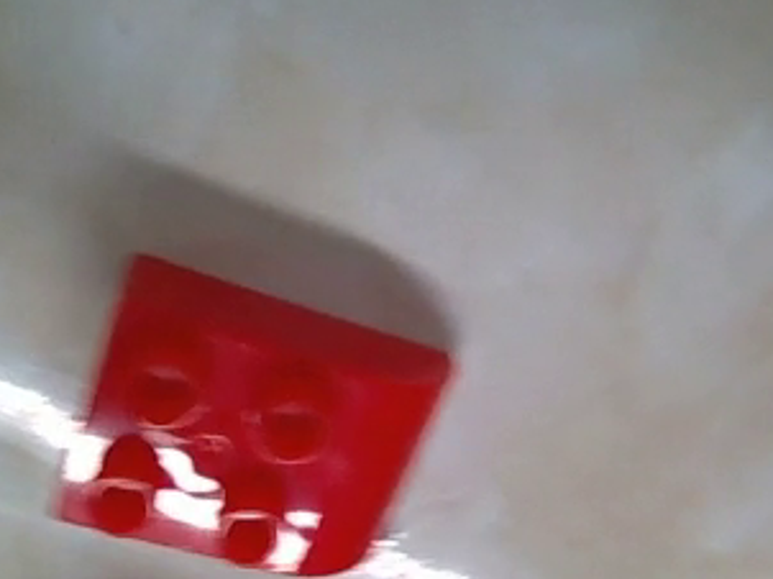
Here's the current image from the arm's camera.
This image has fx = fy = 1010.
[request] The red lego at pixel <249, 426>: how wide in millimetres? A rough figure will do. Digits only.
[reply] 42
[request] Depth of the red lego at pixel <249, 426> from the viewer in millimetres? A rough figure will do. Digits only.
[reply] 125
